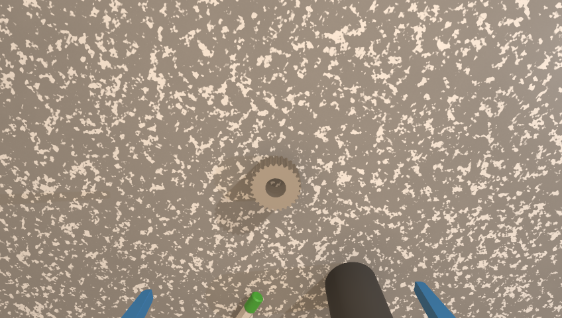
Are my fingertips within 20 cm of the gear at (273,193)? yes
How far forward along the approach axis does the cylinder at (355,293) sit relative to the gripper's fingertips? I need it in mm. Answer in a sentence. Along the tool axis, the cylinder at (355,293) sits beyond the tool tip by 72 mm.
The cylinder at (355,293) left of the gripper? no
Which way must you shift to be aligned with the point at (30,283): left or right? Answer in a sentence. Measured against the claw, the point at (30,283) lies left.
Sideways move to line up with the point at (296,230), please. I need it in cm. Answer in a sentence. The TCP must translate sideways to align with the point at (296,230), by 1.1 cm to the right.
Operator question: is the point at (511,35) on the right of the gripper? yes
